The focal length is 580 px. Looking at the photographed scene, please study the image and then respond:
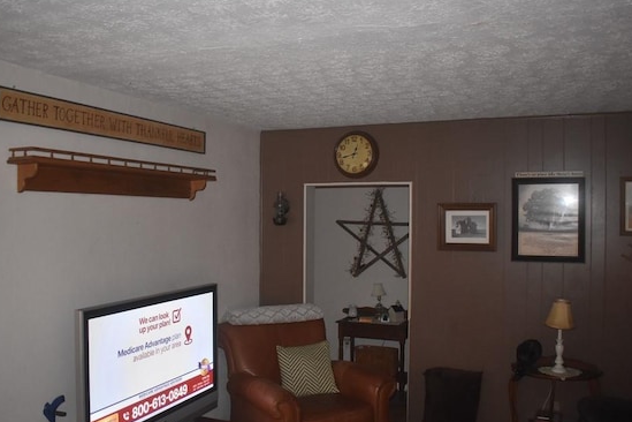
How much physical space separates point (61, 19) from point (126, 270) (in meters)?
1.73

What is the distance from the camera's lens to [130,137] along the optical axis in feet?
11.6

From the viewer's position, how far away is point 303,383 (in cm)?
416

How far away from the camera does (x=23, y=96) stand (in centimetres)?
281

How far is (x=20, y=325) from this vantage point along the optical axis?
277 cm

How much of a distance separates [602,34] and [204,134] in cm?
278

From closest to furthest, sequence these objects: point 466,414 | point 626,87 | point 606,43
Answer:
point 606,43 → point 626,87 → point 466,414

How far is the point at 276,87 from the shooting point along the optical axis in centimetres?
330

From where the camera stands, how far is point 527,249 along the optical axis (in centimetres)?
438

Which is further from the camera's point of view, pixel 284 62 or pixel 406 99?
pixel 406 99

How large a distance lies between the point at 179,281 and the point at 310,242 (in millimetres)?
1499

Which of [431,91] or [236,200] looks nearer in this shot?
[431,91]

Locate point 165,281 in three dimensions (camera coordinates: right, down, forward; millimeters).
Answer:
(-1012, 475, 3844)

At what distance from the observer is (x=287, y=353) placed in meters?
4.25

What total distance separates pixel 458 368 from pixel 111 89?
3238mm

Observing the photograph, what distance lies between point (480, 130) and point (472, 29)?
91.9 inches

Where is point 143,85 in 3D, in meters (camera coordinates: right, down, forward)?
(-0.98, -0.71, 3.27)

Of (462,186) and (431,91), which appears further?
(462,186)

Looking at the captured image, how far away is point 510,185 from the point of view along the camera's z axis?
444 centimetres

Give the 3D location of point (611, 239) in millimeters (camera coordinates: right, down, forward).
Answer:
(2106, 202, 4193)

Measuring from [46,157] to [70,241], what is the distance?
54 centimetres

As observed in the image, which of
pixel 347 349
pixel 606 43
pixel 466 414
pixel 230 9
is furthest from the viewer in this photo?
pixel 347 349

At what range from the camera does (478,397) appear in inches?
171
